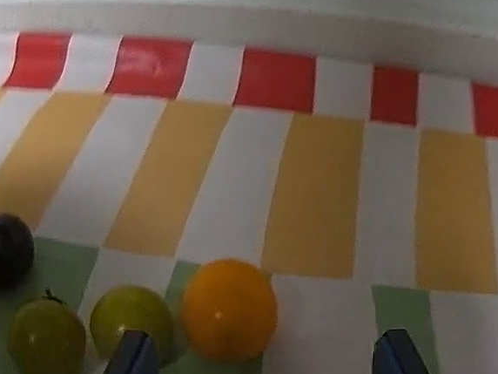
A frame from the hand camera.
Measured from the camera, the orange seen at 230,300 is 0.169 metres away.
The orange seen at 230,300 is approximately 0.032 metres in width.
